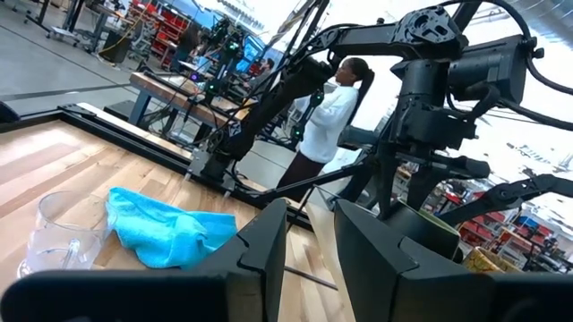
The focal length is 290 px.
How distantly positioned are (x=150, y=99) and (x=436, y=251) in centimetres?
180.9

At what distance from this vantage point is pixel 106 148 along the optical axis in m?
0.659

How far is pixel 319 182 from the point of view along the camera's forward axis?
2.596ft

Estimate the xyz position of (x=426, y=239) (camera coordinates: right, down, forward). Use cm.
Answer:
(16.9, 9.3, 35.3)

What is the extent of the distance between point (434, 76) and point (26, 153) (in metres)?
0.672

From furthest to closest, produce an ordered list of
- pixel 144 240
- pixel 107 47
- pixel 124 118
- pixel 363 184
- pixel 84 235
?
pixel 107 47 > pixel 124 118 > pixel 363 184 > pixel 144 240 > pixel 84 235

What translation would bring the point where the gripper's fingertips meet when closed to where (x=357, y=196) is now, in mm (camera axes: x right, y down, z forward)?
(184, 74, 706)

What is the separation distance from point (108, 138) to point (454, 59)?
0.732 metres

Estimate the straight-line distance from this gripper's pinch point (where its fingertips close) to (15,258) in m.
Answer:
0.393

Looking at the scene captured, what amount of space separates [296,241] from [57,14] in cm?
632.8

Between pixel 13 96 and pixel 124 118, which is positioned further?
pixel 13 96

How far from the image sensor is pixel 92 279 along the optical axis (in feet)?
0.116

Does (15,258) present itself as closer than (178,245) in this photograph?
Yes

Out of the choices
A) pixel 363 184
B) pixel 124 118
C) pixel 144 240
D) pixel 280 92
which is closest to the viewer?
pixel 144 240

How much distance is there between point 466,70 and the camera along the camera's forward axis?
37.8 centimetres

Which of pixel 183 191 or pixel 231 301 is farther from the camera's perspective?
pixel 183 191

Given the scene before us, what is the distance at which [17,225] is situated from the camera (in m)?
0.360

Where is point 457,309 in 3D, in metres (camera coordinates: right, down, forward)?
(0.023, 0.020, 0.039)

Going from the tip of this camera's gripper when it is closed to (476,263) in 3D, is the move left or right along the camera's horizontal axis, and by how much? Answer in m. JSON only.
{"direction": "right", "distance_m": 0.152}

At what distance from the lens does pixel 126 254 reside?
408 mm

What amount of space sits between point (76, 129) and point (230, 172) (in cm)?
37.4

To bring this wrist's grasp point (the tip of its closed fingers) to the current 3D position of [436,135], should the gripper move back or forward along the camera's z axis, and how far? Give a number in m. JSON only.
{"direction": "forward", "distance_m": 0.265}

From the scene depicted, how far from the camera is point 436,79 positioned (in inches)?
16.10

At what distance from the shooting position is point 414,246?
0.222 feet

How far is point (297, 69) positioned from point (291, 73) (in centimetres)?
1.8

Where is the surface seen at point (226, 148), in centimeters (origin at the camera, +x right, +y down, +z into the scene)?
(-15.6, -3.7, 73.8)

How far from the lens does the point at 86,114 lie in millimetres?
722
